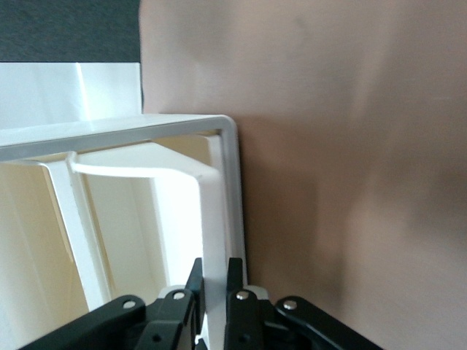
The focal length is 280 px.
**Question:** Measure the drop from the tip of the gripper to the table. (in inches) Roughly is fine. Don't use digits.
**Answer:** three inches

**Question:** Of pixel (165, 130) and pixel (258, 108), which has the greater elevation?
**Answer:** pixel (165, 130)

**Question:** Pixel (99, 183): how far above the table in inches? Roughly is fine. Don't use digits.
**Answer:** five inches

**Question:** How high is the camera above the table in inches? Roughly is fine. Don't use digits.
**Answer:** five inches

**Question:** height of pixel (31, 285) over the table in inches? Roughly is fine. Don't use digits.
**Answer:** nine inches

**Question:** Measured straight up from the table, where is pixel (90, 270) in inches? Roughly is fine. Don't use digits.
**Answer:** six inches

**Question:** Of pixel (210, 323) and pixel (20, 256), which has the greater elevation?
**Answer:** pixel (20, 256)

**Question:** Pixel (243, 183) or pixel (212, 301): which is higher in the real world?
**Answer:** pixel (212, 301)

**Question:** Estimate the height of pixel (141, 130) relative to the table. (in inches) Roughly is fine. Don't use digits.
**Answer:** four inches

